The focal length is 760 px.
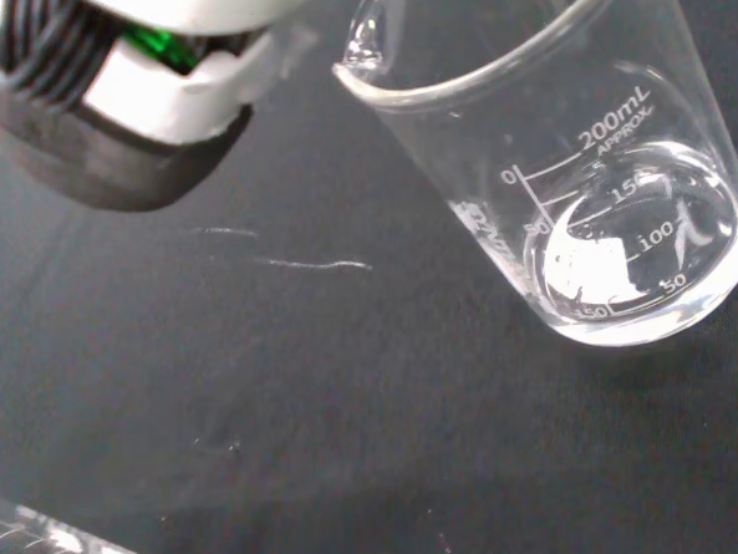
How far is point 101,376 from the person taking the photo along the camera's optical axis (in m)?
0.351

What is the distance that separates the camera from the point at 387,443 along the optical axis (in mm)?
230

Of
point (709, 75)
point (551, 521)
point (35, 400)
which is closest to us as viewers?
point (551, 521)

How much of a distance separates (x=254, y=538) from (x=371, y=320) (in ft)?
0.265

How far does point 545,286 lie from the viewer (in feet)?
0.632

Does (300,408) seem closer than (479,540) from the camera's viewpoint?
No

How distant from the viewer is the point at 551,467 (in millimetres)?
195

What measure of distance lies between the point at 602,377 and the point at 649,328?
0.71 inches

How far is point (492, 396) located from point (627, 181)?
0.263 feet

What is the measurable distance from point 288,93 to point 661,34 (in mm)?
285

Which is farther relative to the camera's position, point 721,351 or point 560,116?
point 721,351

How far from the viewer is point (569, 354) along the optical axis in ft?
0.694

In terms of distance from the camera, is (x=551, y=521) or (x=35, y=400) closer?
(x=551, y=521)

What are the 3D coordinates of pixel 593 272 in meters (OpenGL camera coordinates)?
(0.054, 0.001, -0.183)

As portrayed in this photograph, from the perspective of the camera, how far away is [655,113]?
0.514 feet

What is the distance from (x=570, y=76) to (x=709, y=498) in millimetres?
98

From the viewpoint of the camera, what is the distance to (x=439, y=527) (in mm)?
203

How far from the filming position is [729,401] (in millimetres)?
178

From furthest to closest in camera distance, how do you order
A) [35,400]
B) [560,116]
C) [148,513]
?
[35,400] > [148,513] > [560,116]

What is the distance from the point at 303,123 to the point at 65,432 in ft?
0.598

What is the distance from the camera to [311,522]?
0.754ft

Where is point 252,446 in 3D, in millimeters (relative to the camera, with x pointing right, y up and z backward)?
(-41, -59, -265)

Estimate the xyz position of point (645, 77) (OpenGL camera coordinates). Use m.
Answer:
(0.054, 0.039, -0.150)
